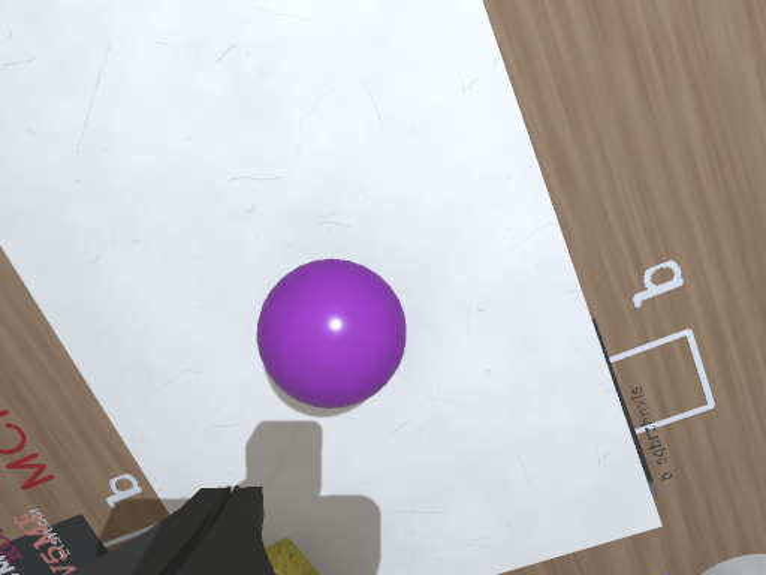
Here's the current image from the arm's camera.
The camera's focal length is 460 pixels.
Tell me the horizontal and vertical moves to align the end effector with the ball. In cm, please. Answer in a sentence.
=> To face the ball head-on, the hand should translate 1.2 cm to the right and 1.4 cm up.
Determine the left-right offset of the spot at pixel (29, 427) from the fingertips. In cm, please. Answer in a sentence.
=> The left/right displacement of the spot at pixel (29, 427) relative to the tool tip is 17.4 cm to the left.
Vertical misalignment, gripper frame, to the spot at pixel (554, 319): how much and which way (cm)? Answer in a sentence.
=> On the wrist cam picture, the spot at pixel (554, 319) is away from where the fingers aim, vertically, by 0.7 cm up.
Work out how much the end effector should move sideways and vertically to point at the spot at pixel (359, 57). In cm, please. Answer in a sentence.
=> For the TCP to aim directly at the spot at pixel (359, 57), the required in-plane correction is 2.3 cm to the right and 13.0 cm up.
How far should the end effector advance along its axis to be level with the ball (cm)? Answer in a sentence.
=> In the pointing direction, the distance still to close between the jaws and the ball is 8.8 cm.
How far do I need to slide sideways to line up with the spot at pixel (554, 319) (cm)? Answer in a sentence.
=> The sideways correction needed to align the end effector with the spot at pixel (554, 319) is 12.2 cm to the right.
